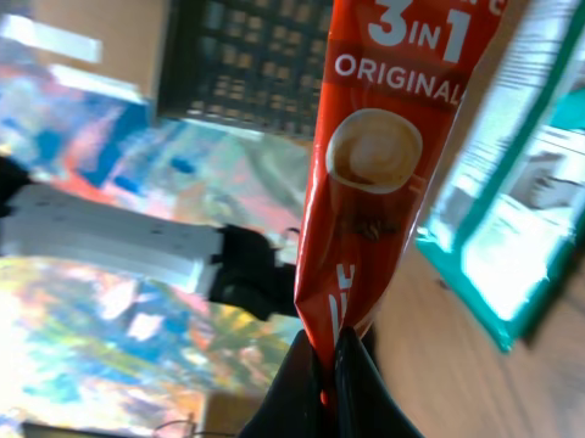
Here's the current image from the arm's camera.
the surface at (x=11, y=242) camera range (meters) = 0.37
the surface at (x=63, y=319) depth (from camera) (meters) = 1.28
the surface at (x=43, y=230) depth from viewpoint (meters) = 0.38
the surface at (x=118, y=68) depth (from camera) (meters) = 0.88
straight-line distance the surface at (x=43, y=230) to the surface at (x=368, y=391) (meters) = 0.39
